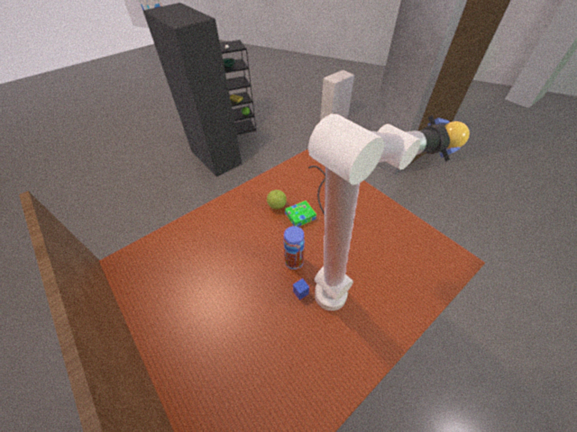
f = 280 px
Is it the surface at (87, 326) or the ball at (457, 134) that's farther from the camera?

ball at (457, 134)

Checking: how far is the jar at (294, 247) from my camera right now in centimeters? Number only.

78.1

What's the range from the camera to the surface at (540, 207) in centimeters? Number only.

201.6

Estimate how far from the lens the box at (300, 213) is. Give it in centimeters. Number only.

98.7

